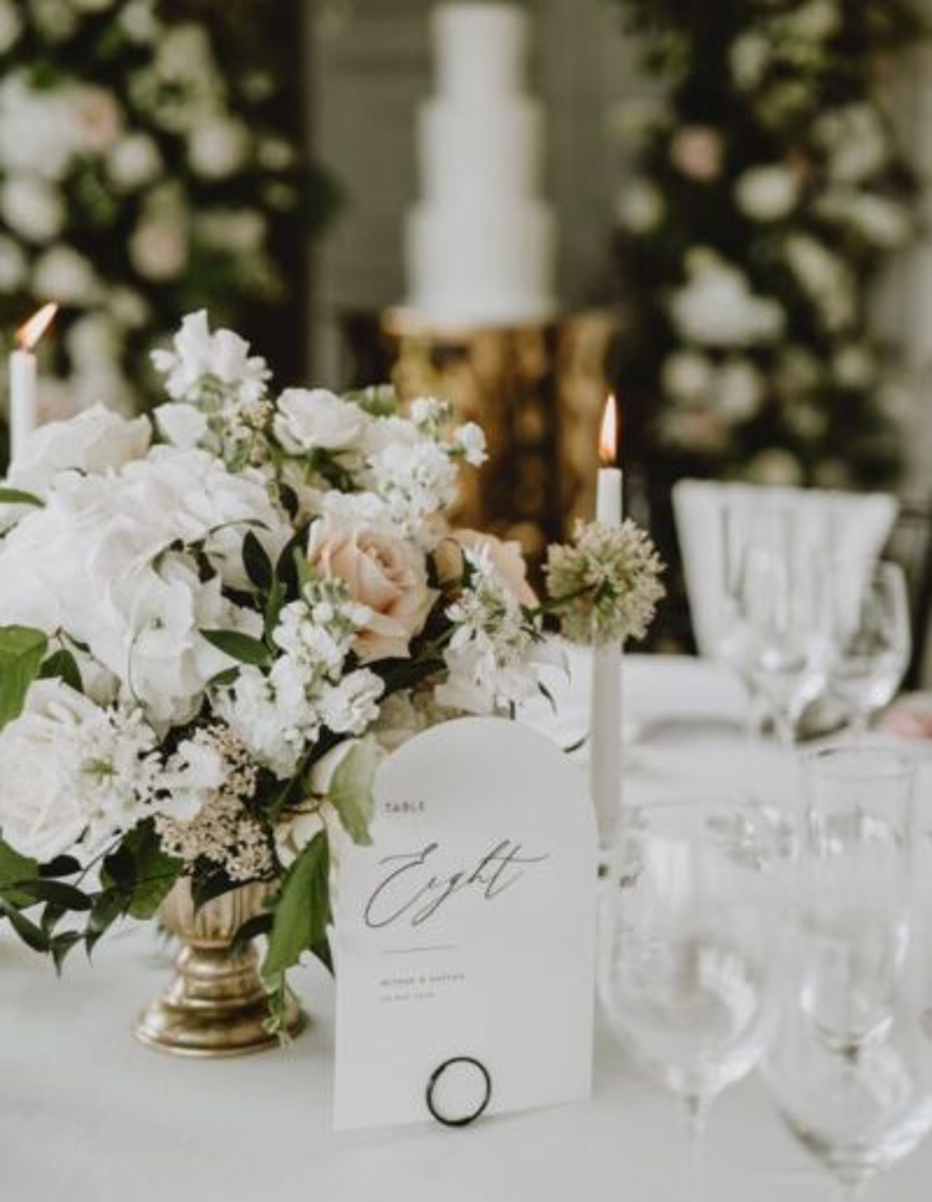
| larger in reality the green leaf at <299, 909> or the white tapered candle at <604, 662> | the white tapered candle |
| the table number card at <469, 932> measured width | 0.1 m |
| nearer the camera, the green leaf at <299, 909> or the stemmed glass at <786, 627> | the green leaf |
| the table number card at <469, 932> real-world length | 0.2 m |
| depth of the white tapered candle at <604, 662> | 1.4 m |
